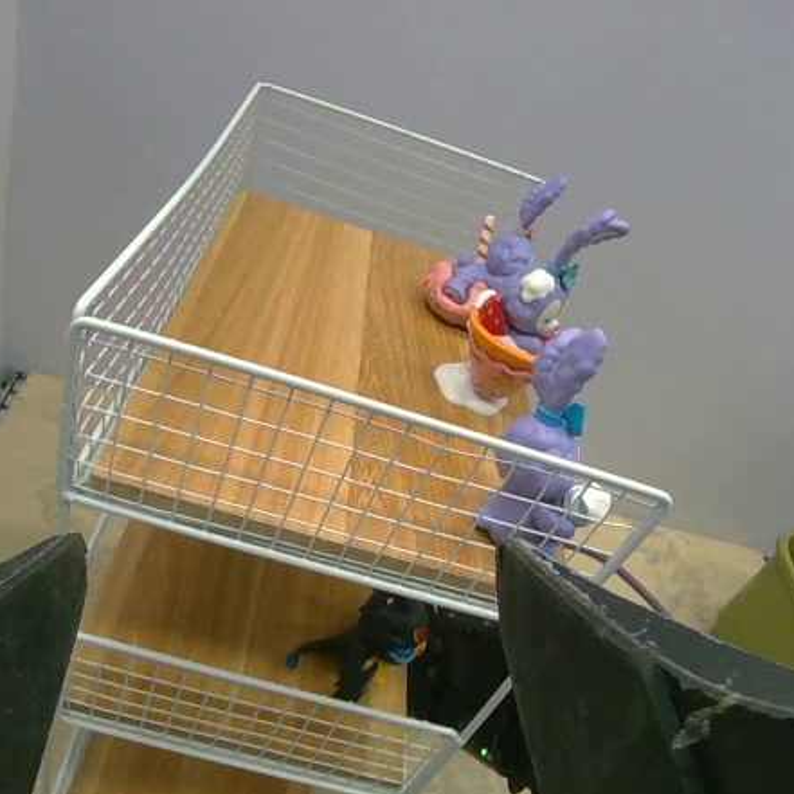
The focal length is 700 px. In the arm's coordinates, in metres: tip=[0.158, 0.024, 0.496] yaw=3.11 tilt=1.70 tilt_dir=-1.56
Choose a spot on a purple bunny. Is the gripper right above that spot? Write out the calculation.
Purple bunny: at (577, 350)
Going straight down, the gripper lands at: (217, 721)
Offset right in the picture ≈ 0.096 m
Offset up in the picture ≈ 0.105 m
Picture right, in the arm's axes = (cos(yaw), sin(yaw)) = (cos(3.11), sin(3.11)) = (-1.000, 0.032)
Picture up, in the arm's axes = (-sin(yaw), cos(yaw)) = (-0.032, -1.000)
Move = offset right × picture right + offset up × picture up = 0.096 × (-1.000, 0.032) + 0.105 × (-0.032, -1.000) = (-0.099, -0.102) m
Goal = tip + move = (0.158, 0.024) + (-0.099, -0.102) = (0.059, -0.078) m
Length of the move = √((-0.099)² + (-0.102)²) = 0.142 m
Lined up (within 0.02 m)? 0.142 ≥ 0.02, so no
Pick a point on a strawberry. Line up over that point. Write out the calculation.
Strawberry: at (492, 315)
Going straight down, the gripper lands at: (217, 721)
Offset right in the picture ≈ 0.093 m
Offset up in the picture ≈ 0.177 m
Picture right, in the arm's axes = (cos(yaw), sin(yaw)) = (cos(3.11), sin(3.11)) = (-1.000, 0.032)
Picture up, in the arm's axes = (-sin(yaw), cos(yaw)) = (-0.032, -1.000)
Move = offset right × picture right + offset up × picture up = 0.093 × (-1.000, 0.032) + 0.177 × (-0.032, -1.000) = (-0.099, -0.174) m
Goal = tip + move = (0.158, 0.024) + (-0.099, -0.174) = (0.059, -0.150) m
Length of the move = √((-0.099)² + (-0.174)²) = 0.200 m
Lined up to begin with (within 0.02 m)? 0.200 ≥ 0.02, so no
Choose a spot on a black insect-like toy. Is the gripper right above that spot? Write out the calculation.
Black insect-like toy: at (389, 634)
Going straight down, the gripper lands at: (217, 721)
Offset right in the picture ≈ 0.104 m
Offset up in the picture ≈ 0.123 m
Picture right, in the arm's axes = (cos(yaw), sin(yaw)) = (cos(3.11), sin(3.11)) = (-1.000, 0.032)
Picture up, in the arm's axes = (-sin(yaw), cos(yaw)) = (-0.032, -1.000)
Move = offset right × picture right + offset up × picture up = 0.104 × (-1.000, 0.032) + 0.123 × (-0.032, -1.000) = (-0.108, -0.120) m
Goal = tip + move = (0.158, 0.024) + (-0.108, -0.120) = (0.050, -0.096) m
Length of the move = √((-0.108)² + (-0.120)²) = 0.161 m
Lined up (within 0.02 m)? 0.161 ≥ 0.02, so no
